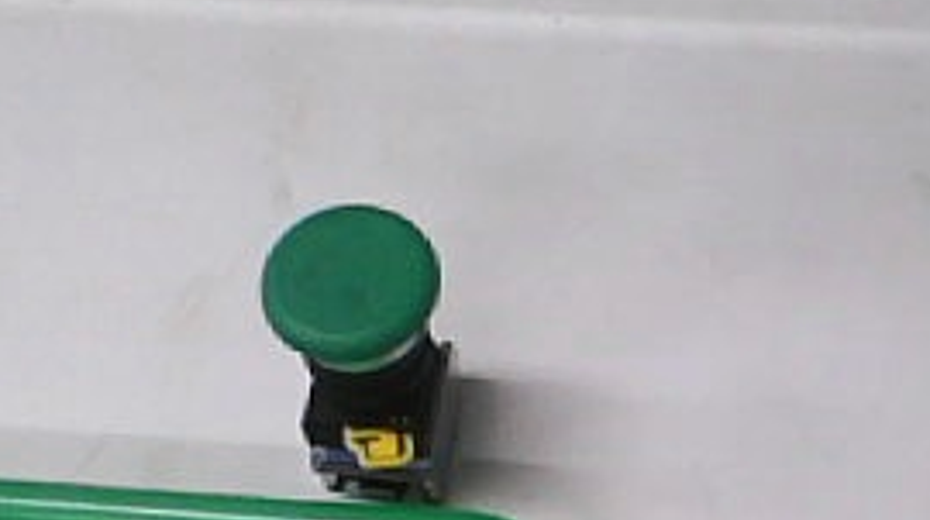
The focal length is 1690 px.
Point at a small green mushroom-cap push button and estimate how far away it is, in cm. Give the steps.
Position in the image: (353, 277)
Edge pixels: (263, 287), (439, 287)
Size in the image = 439 - 263 = 176 px
Real size: about 3.7 cm
Distance from the camera = focal length * real size / size in the image = 1690 * 3.7 / 176 = 35.5 cm
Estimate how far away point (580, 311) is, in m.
0.438
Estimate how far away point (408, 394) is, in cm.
37.6
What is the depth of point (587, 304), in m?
0.439
